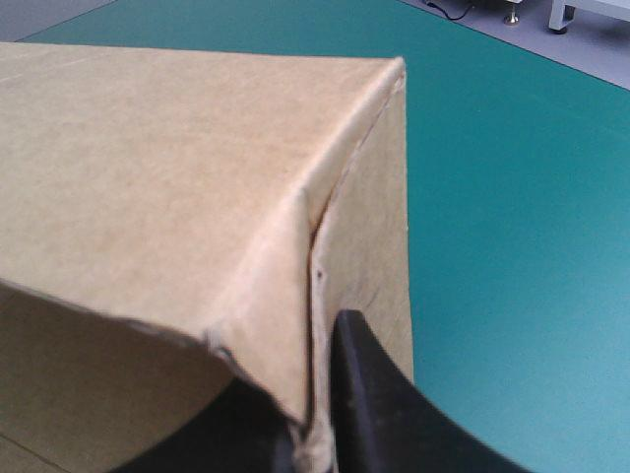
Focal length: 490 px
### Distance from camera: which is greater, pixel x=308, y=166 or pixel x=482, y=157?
Pixel x=482, y=157.

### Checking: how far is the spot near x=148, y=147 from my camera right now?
Approx. 11.9 cm.

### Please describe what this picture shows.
The picture shows a close view of a tan cardboard object above a teal surface, with dark, blurred gripper fingers at the bottom and part of a pale floor in the background.

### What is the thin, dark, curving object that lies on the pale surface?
It appears to be a cable.

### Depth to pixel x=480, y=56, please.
Approx. 45.2 cm.

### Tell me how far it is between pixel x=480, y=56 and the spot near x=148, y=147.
Approx. 40.7 cm.

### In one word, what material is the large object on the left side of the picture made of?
Cardboard

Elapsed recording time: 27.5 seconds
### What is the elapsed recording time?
27.5 seconds

